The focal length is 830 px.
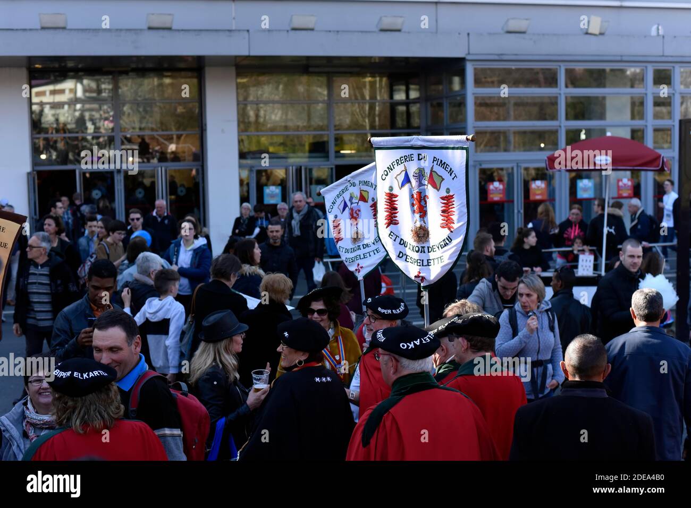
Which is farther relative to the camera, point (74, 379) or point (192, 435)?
point (192, 435)

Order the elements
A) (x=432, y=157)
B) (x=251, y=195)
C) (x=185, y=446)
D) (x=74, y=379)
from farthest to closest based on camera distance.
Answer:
(x=251, y=195), (x=432, y=157), (x=185, y=446), (x=74, y=379)

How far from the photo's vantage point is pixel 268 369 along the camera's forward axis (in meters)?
5.84

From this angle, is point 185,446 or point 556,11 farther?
point 556,11

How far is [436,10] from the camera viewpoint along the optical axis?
64.4ft

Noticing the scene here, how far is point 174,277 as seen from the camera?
7.93 m

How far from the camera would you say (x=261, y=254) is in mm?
11016

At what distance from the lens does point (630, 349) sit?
5660mm

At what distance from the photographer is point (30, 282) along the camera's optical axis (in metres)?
9.20

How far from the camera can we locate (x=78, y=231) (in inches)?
655

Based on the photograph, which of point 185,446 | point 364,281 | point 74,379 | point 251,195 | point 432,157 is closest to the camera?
point 74,379

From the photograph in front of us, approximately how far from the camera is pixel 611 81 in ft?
66.9

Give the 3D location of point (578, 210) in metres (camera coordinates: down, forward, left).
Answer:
(-0.78, 14.89, -4.16)

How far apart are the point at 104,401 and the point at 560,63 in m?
18.1

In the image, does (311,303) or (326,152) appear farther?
(326,152)

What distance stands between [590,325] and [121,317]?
513cm

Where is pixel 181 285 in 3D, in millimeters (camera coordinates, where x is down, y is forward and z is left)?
(398, 10586, 2082)

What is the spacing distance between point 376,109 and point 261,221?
6589 mm

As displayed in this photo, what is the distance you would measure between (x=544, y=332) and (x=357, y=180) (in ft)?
8.93

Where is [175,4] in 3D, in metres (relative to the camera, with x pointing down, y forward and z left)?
(-5.51, 18.38, 3.74)

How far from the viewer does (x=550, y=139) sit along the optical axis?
20.3 meters

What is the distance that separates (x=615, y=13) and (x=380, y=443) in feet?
63.6

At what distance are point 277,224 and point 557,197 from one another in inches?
433
